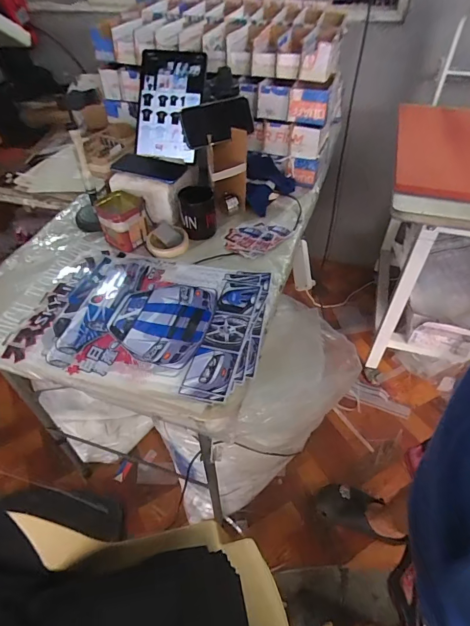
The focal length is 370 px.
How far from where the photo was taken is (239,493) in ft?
3.64

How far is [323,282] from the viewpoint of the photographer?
6.099 ft

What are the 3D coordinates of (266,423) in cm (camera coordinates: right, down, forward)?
(6.8, 24.2, 81.2)

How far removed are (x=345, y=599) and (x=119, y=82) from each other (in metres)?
1.51

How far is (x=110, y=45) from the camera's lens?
98.2 cm

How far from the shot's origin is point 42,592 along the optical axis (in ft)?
1.92

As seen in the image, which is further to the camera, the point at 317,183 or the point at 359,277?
the point at 359,277

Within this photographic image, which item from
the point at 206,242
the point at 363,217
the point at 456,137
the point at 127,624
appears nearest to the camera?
the point at 127,624

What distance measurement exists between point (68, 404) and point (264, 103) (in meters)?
0.98

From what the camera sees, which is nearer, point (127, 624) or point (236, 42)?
point (127, 624)

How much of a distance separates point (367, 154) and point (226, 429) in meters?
1.40

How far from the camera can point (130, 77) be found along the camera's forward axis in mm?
980

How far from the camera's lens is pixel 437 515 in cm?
39.1

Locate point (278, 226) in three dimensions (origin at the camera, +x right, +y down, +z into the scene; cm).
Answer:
(10.6, -21.3, 91.1)

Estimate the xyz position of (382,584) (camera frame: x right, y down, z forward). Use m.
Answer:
(0.407, 0.753, 1.031)

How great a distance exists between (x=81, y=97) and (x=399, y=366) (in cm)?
139.5

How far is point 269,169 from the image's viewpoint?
0.98 metres

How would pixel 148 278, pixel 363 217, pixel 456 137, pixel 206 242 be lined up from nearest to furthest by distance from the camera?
pixel 148 278
pixel 206 242
pixel 456 137
pixel 363 217

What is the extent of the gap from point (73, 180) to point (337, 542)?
1.35 m

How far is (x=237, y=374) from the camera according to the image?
612 millimetres

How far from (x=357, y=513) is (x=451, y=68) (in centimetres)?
133.7

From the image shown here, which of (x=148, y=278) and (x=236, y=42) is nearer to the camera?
(x=148, y=278)

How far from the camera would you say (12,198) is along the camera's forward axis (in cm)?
109.0
